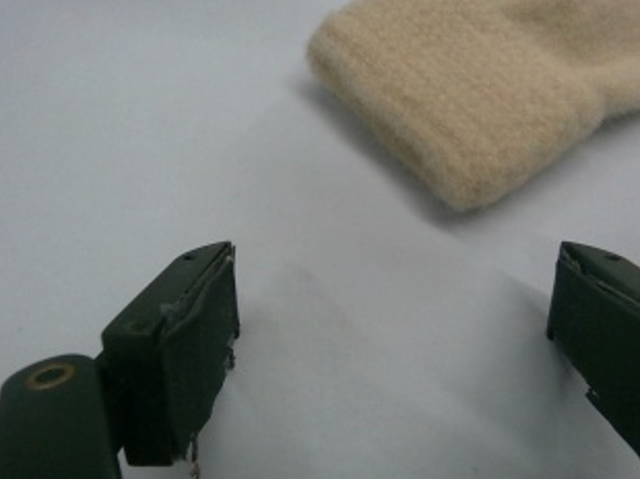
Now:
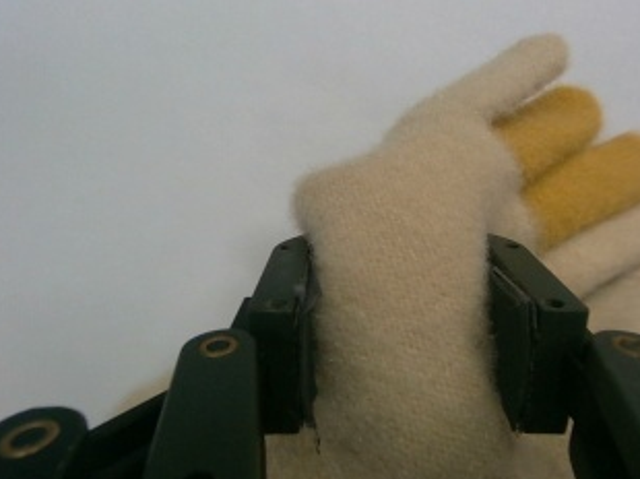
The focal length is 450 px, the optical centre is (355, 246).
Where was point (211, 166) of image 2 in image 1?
out of view
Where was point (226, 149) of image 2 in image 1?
out of view
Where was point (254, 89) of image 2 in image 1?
out of view
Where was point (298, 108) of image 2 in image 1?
out of view
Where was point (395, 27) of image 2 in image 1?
out of view
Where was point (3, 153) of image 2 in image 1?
out of view
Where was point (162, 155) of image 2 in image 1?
out of view
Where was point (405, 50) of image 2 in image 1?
out of view
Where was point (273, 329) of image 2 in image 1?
on the gripper
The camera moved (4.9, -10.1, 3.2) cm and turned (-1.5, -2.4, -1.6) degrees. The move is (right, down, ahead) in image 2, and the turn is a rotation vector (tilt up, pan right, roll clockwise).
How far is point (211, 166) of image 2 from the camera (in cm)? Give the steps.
Match in image 1: out of view, so can't triangulate
Depth by eye ≈ 16.7 cm
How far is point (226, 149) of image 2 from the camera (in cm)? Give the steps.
Match in image 1: out of view, so can't triangulate
Depth by eye ≈ 17.0 cm
